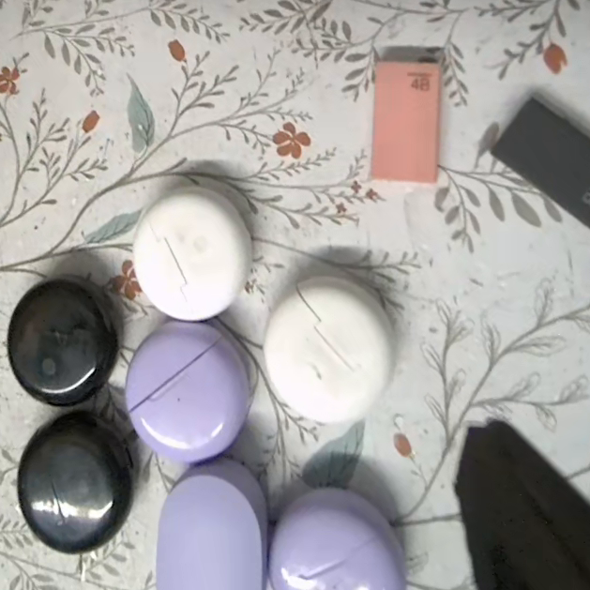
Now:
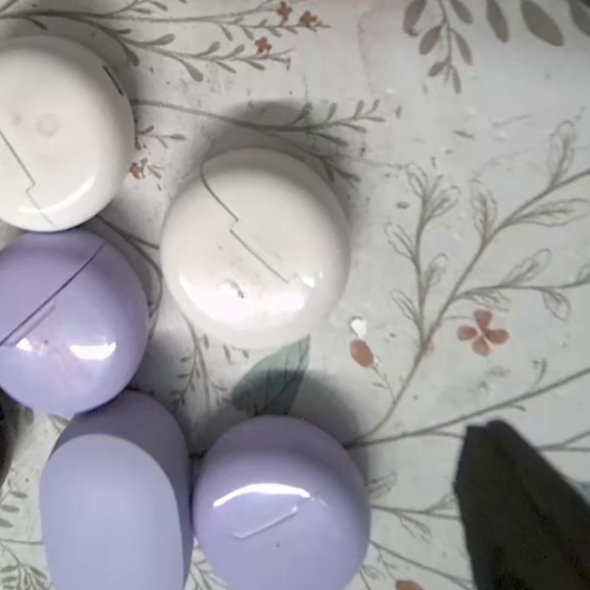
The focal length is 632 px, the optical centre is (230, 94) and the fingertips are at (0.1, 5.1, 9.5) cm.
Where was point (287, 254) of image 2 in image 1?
[354, 349]
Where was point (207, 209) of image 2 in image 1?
[300, 312]
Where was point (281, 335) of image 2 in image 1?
[346, 413]
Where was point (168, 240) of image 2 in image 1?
[269, 336]
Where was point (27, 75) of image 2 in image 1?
[191, 209]
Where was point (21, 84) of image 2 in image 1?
[186, 215]
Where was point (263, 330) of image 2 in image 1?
[332, 407]
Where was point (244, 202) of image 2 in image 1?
[326, 308]
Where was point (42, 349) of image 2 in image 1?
[175, 405]
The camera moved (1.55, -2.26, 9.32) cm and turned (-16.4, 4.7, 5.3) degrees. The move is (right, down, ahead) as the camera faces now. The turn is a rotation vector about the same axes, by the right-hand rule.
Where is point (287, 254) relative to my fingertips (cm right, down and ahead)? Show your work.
Match in image 1: (354, 349)
Lens distortion: small, but non-square pixels can throw off triangulation
Depth ≈ 15.7 cm
Right of the camera ≈ 1.4 cm
Down from the camera ≈ 3.7 cm
Offset = (right, down, depth) - fingertips = (1.4, 3.7, 15.7) - (0.1, 5.1, 9.5) = (1.3, -1.4, 6.2) cm
Between the fingers? no
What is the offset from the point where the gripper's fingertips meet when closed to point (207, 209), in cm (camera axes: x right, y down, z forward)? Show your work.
Match in image 1: (300, 312)
Lens distortion: small, but non-square pixels can throw off triangulation
Depth ≈ 15.9 cm
Right of the camera ≈ -0.6 cm
Down from the camera ≈ 2.7 cm
Offset = (right, down, depth) - fingertips = (-0.6, 2.7, 15.9) - (0.1, 5.1, 9.5) = (-0.7, -2.4, 6.4) cm
Between the fingers? no
